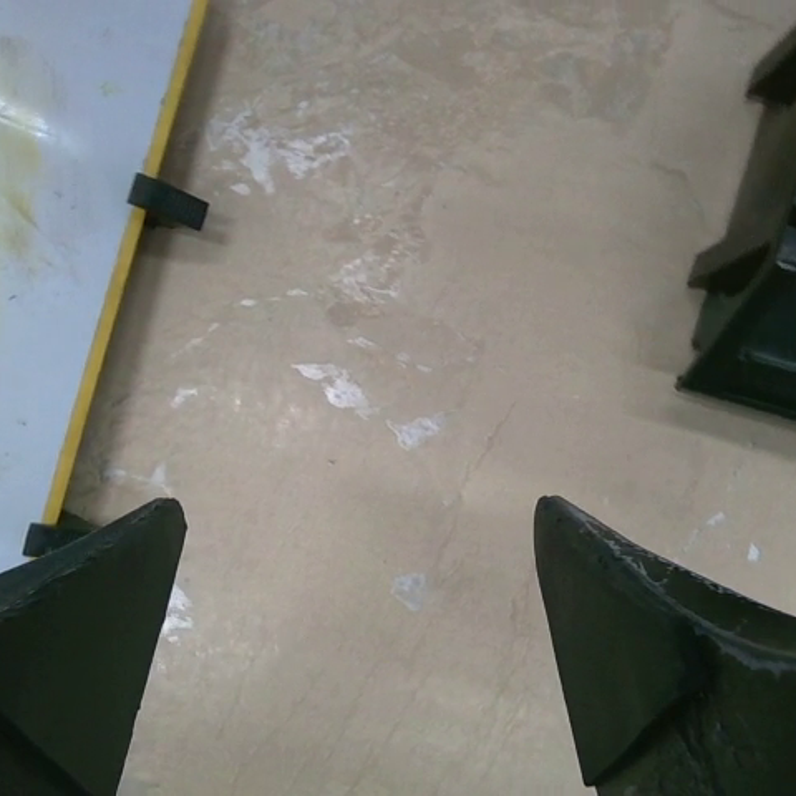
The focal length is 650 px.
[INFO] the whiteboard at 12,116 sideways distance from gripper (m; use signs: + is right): -0.135
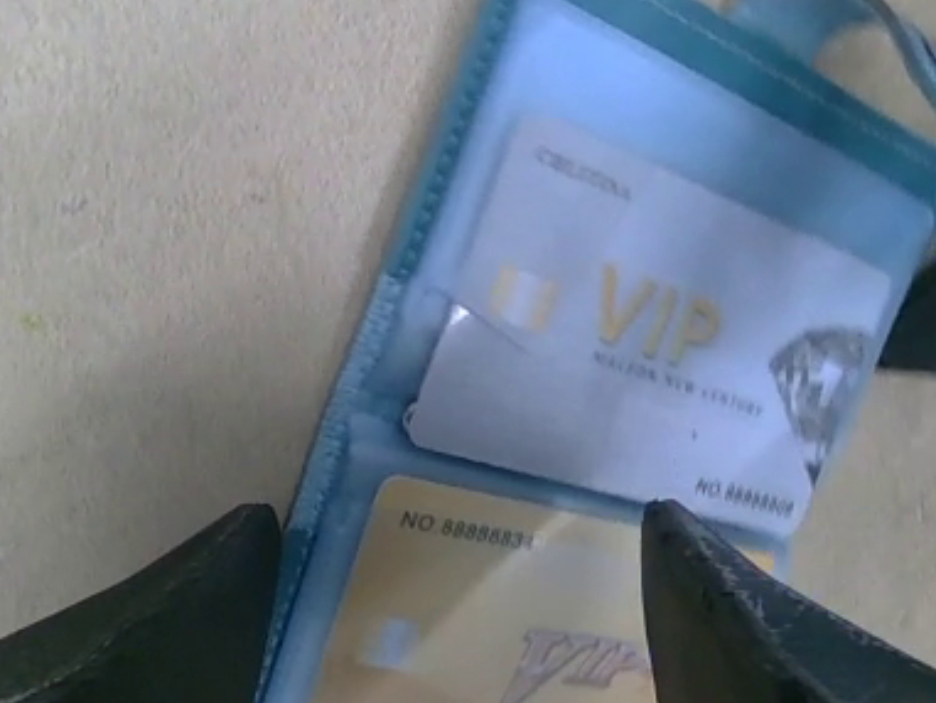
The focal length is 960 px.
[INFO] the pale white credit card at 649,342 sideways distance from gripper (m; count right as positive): +0.032
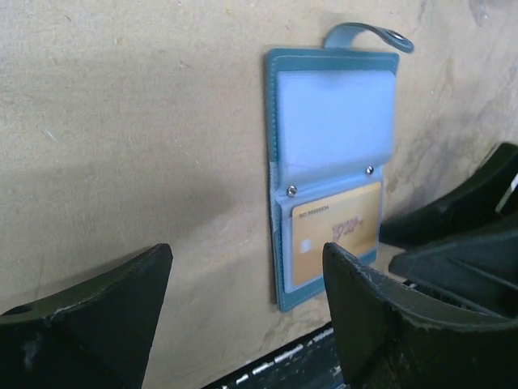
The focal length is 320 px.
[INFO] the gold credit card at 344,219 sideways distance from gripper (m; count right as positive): +0.064
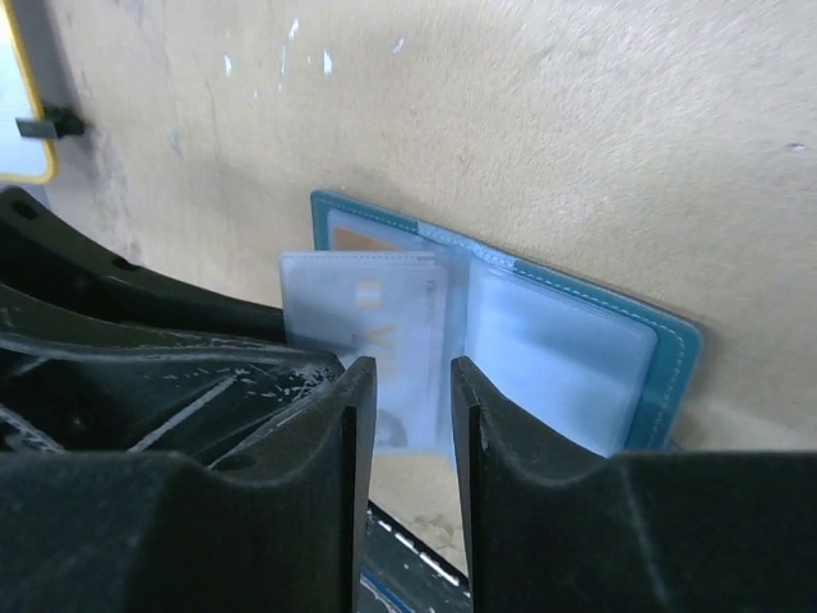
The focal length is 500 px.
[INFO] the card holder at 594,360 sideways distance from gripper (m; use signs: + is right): +0.054
